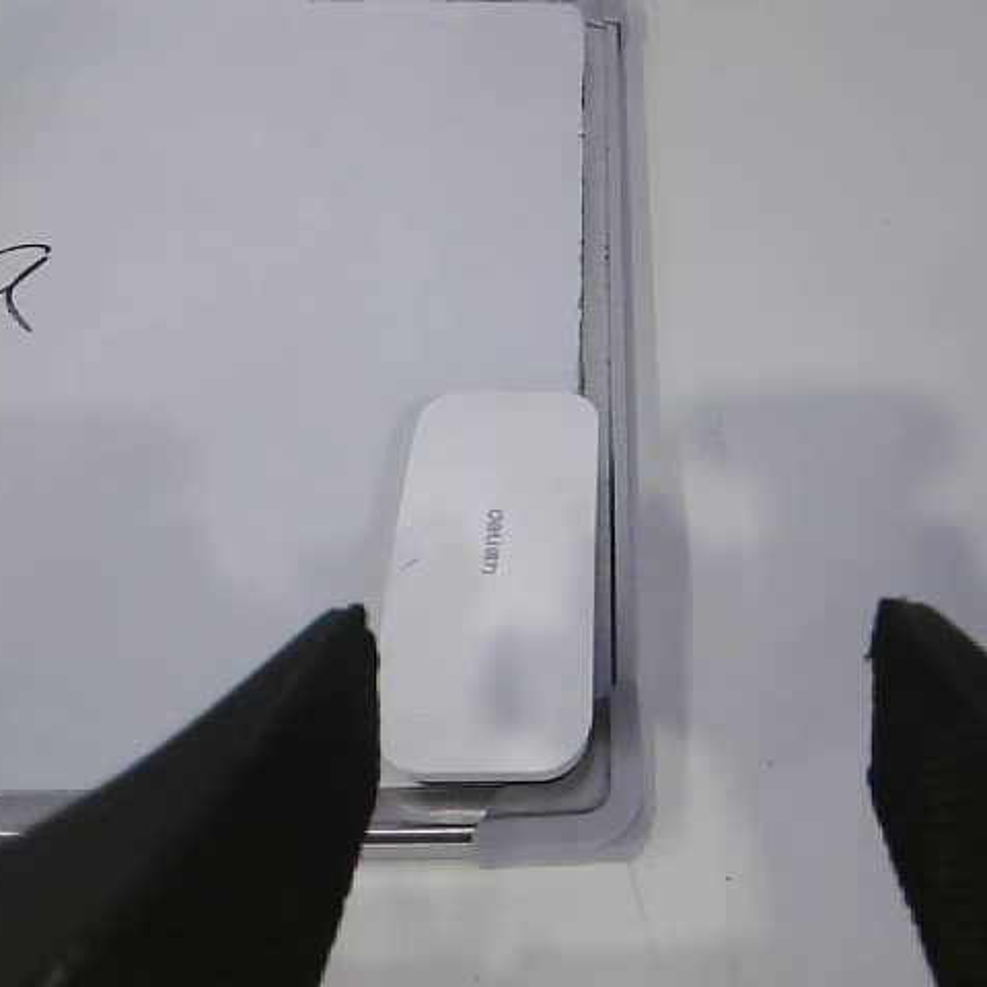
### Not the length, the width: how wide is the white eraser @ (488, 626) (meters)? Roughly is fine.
0.06 meters

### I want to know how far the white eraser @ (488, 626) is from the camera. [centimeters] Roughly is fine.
29 centimeters

